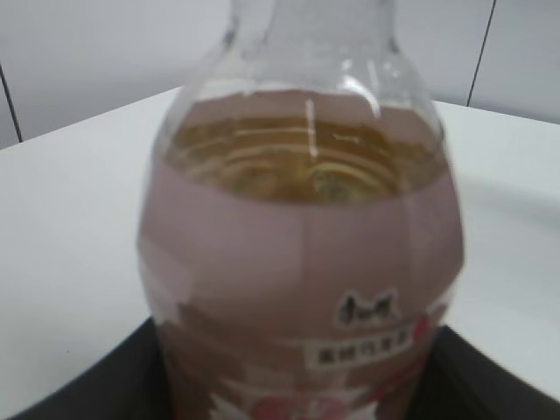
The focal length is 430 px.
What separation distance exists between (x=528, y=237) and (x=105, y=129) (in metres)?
0.334

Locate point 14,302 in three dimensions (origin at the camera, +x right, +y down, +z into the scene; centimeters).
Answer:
(-11.8, 4.6, 19.1)

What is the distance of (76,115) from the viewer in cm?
47.4

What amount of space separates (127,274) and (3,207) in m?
0.091

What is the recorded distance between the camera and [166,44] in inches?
20.95

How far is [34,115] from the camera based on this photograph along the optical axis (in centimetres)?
43.4

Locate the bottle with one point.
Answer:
[303,262]

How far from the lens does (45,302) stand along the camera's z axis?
0.637 ft

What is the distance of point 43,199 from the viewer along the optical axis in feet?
0.859

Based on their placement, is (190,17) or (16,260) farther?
(190,17)

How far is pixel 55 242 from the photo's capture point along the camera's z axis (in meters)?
0.229

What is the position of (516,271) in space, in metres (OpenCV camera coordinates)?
(0.145, 0.046, 0.269)

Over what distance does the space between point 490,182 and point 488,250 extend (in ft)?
0.356

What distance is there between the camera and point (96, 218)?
25.5 centimetres

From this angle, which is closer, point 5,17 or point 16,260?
point 16,260

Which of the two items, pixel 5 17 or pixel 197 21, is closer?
pixel 5 17

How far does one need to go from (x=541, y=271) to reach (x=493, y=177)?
0.413 ft

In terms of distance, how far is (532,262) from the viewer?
0.915 feet
